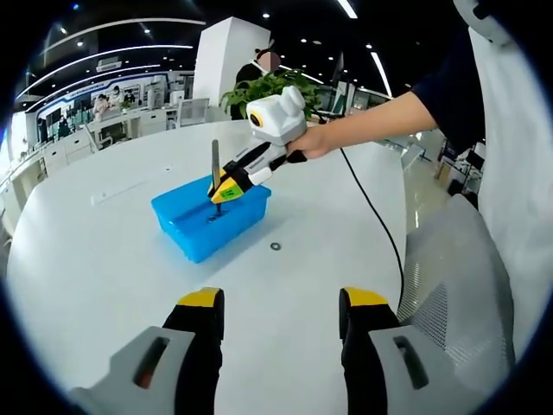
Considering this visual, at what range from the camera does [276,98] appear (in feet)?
0.737

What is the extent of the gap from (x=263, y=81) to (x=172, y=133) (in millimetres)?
551

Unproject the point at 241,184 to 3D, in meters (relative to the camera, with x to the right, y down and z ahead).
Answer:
(-0.055, -0.034, 0.255)

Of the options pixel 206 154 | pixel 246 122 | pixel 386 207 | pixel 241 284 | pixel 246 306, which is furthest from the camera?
pixel 246 122

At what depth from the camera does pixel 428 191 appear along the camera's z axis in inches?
118.90

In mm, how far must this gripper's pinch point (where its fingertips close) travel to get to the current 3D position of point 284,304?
96

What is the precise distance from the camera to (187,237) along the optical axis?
0.617 ft

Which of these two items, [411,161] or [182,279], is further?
[411,161]

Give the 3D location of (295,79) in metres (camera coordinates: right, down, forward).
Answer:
(0.060, -0.525, 0.606)

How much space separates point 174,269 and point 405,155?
140.6 cm

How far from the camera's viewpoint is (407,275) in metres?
0.253

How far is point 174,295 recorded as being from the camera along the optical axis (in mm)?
173

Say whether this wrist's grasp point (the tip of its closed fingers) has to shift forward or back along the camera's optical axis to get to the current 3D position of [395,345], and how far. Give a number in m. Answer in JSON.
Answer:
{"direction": "back", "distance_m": 0.071}

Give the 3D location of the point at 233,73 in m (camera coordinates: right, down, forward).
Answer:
(-0.808, -2.353, 2.463)

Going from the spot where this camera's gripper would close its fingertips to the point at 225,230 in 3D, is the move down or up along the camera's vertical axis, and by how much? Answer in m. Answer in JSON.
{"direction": "up", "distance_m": 0.028}

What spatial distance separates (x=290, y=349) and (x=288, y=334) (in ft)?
0.062

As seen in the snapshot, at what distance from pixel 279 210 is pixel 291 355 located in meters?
0.257

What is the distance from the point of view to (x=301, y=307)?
0.193m

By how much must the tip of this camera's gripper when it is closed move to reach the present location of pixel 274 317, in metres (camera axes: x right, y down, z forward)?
(-0.010, 0.063, 0.062)

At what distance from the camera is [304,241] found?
28.9cm

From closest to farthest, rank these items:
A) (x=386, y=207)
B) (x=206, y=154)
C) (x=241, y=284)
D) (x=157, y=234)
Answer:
1. (x=241, y=284)
2. (x=157, y=234)
3. (x=386, y=207)
4. (x=206, y=154)

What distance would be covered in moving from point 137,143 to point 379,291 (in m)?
1.026

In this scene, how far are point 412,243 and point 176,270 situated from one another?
1.446 feet

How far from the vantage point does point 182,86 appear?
3.926 m

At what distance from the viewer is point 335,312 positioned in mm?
190

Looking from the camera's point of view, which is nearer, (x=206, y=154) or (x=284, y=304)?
(x=284, y=304)

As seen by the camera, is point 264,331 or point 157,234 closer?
point 264,331
